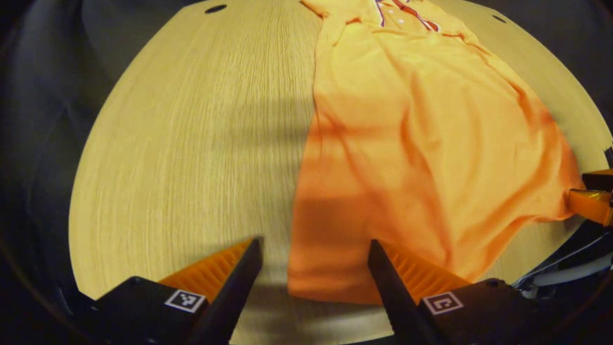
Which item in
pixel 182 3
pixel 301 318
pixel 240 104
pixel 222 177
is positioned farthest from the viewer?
pixel 182 3

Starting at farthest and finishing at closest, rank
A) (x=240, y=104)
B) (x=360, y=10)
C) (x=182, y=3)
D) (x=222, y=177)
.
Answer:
1. (x=182, y=3)
2. (x=360, y=10)
3. (x=240, y=104)
4. (x=222, y=177)

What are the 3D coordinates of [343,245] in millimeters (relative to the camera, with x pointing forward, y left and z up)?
(161, -27, -63)

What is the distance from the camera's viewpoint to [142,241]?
169 mm

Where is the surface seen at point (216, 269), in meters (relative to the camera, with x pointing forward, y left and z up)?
(0.106, 0.048, -0.061)

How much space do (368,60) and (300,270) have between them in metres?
0.272

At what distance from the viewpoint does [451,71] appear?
0.233 metres

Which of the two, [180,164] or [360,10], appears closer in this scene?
[180,164]

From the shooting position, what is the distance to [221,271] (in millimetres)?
105

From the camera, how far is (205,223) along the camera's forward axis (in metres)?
0.176

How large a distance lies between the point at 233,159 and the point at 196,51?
0.245 m

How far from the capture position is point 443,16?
0.293 m

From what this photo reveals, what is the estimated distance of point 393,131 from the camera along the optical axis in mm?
203

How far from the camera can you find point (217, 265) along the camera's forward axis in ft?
0.361

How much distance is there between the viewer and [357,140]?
0.199 meters

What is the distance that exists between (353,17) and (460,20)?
30.0 centimetres

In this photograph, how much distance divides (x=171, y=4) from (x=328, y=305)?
0.858 m

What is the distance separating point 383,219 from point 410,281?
78mm

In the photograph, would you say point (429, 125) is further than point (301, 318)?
Yes

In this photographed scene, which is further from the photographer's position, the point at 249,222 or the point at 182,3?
the point at 182,3

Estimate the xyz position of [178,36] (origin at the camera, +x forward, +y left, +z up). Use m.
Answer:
(0.321, 0.264, 0.301)

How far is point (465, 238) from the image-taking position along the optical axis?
149 mm

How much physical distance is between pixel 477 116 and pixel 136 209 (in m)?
0.393
